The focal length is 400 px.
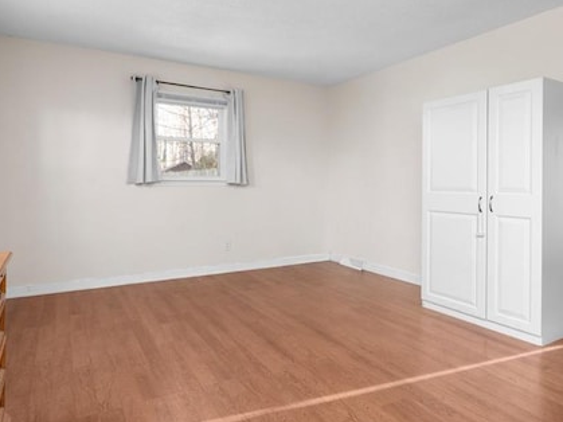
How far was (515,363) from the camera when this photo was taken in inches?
97.7

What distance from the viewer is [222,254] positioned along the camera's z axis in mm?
5003

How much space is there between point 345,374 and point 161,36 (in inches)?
130

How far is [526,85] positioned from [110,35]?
141 inches

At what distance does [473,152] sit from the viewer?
122 inches

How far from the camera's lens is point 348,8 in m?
3.04

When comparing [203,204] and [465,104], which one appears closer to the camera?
[465,104]

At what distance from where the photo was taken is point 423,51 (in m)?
4.05

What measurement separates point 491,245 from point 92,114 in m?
4.01

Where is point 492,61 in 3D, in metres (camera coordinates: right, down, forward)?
(1.92, -1.37, 3.47)

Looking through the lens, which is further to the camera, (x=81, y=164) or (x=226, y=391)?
(x=81, y=164)

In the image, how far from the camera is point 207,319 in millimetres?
3339

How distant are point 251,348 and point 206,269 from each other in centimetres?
226

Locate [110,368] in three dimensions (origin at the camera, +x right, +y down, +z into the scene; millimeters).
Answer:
(-1026, 945, 2498)

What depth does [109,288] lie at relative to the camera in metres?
4.29

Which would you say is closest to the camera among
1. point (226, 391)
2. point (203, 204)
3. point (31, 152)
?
point (226, 391)

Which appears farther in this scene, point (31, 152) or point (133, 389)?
point (31, 152)

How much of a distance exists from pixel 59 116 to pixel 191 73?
4.90 feet

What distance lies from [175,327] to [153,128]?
7.41 ft

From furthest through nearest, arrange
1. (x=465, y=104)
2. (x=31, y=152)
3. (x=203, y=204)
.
(x=203, y=204), (x=31, y=152), (x=465, y=104)

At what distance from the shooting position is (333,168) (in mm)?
5660

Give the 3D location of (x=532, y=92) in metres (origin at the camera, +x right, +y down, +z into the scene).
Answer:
(1.77, -0.84, 2.68)

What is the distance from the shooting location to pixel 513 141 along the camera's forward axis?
282 cm
